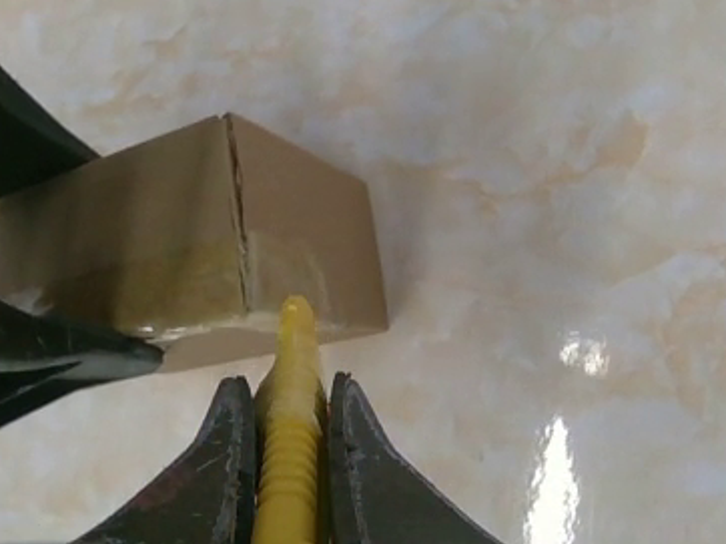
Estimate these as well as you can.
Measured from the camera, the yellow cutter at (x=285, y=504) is 10 cm away.
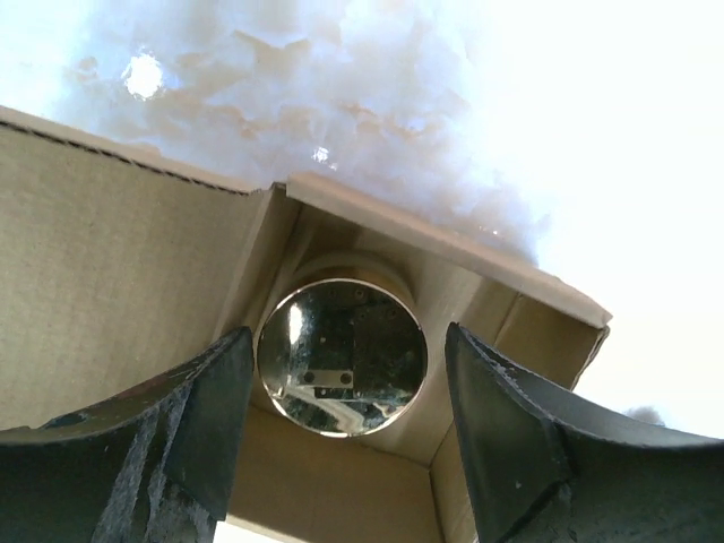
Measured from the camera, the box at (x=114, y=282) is 12 cm away.
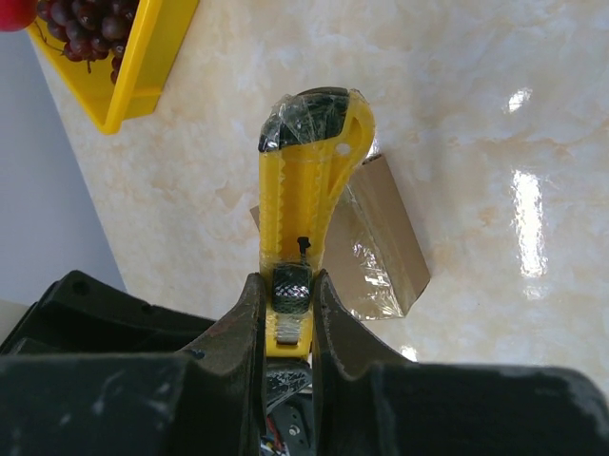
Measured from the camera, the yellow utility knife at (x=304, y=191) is 12 cm away.
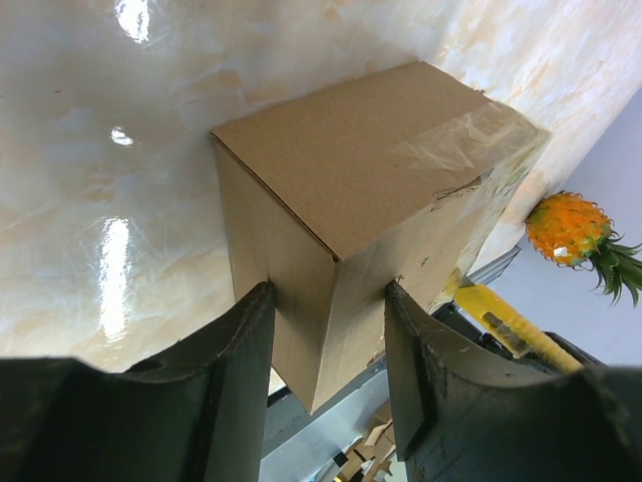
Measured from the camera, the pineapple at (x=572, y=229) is 55 cm away.
